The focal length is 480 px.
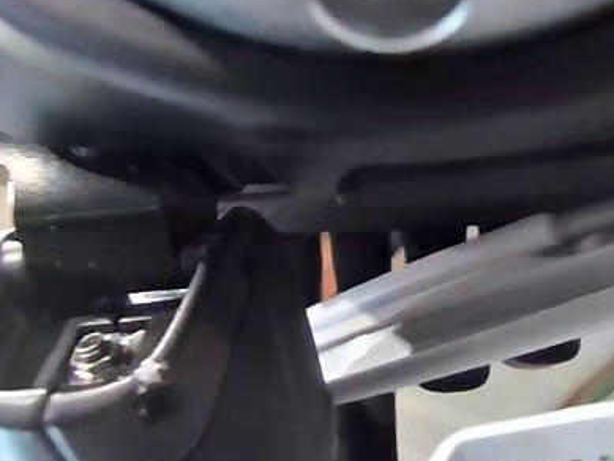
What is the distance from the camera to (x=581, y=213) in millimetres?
71

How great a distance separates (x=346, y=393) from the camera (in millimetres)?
85

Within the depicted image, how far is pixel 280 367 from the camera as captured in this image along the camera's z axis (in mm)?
66

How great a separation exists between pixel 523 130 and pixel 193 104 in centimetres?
3.7

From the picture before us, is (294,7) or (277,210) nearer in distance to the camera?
(294,7)

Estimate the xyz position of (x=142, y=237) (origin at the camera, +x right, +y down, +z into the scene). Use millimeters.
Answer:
(-20, 1, 61)

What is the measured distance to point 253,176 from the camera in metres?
0.066

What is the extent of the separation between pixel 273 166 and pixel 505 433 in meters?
0.263

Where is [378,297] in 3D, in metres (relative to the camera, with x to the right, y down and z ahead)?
(0.013, 0.012, 0.085)

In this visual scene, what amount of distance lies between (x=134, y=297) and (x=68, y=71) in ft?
0.087

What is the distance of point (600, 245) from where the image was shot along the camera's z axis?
7.1 cm

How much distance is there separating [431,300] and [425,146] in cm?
3.4

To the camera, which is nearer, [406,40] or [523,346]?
[406,40]

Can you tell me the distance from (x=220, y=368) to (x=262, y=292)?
0.013 m

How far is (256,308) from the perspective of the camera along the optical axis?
6.4 centimetres

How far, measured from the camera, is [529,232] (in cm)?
7.5

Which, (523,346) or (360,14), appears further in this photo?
(523,346)

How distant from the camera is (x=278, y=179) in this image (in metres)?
0.065

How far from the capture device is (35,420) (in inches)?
1.94

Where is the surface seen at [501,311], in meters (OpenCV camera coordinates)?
(0.033, 0.014, 0.077)
